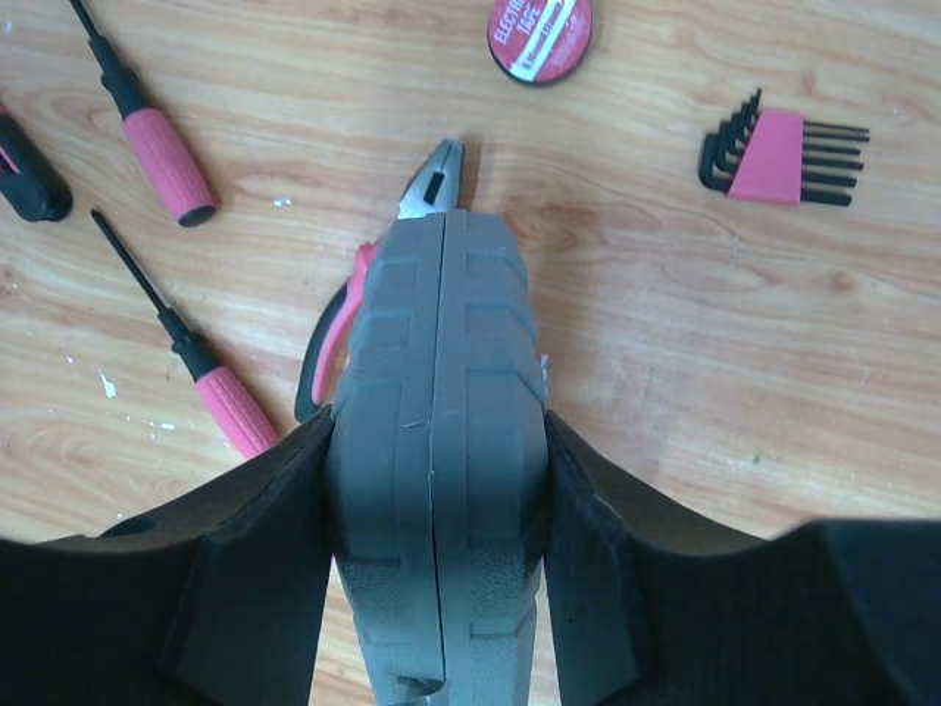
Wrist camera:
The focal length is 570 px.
To line the gripper up with the pliers located at (433, 191), it needs to move 8 mm left.
Along where the gripper points, the separation between its tips and the screwdriver located at (230, 403) is 90 mm.
In this image, the screwdriver located at (230, 403) sits on the gripper's left.
Moving straight along its axis, the tool tip reaches the level of the pliers located at (433, 191) after 133 mm.
